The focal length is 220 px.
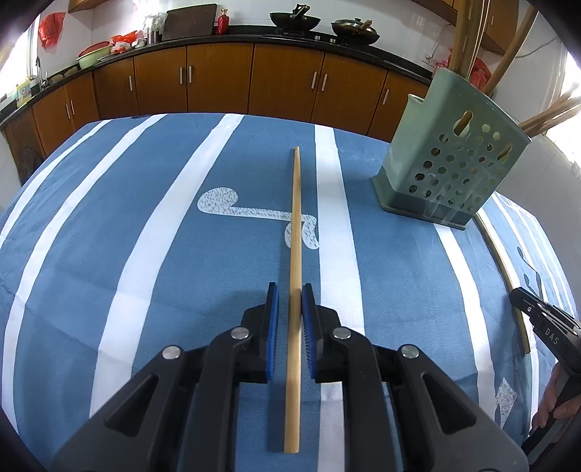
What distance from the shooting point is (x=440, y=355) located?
0.372 feet

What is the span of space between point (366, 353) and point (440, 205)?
191mm

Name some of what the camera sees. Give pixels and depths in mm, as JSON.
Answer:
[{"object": "long bamboo chopstick", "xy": [296, 225], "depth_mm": 160}, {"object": "green perforated utensil holder", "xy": [449, 171], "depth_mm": 156}]

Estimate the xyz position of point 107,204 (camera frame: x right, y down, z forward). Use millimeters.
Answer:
(-166, -29, 151)

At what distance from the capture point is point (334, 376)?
0.065m

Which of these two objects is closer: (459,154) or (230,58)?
(459,154)

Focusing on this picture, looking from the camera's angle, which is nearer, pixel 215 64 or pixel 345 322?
pixel 345 322

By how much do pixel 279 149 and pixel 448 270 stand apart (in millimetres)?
215

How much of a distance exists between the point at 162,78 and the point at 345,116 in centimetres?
114.2

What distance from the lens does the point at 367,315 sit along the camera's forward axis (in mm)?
130

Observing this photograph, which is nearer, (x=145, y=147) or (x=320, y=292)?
(x=320, y=292)

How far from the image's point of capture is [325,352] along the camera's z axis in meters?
0.072

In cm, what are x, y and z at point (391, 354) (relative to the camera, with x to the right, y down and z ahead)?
(3.8, 4.4, 6.9)

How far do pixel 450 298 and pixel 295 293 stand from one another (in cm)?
13.3

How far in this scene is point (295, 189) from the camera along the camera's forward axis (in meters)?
0.187

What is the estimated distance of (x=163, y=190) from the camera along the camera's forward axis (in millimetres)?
172

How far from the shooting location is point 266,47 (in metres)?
0.850

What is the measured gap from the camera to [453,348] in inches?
4.61
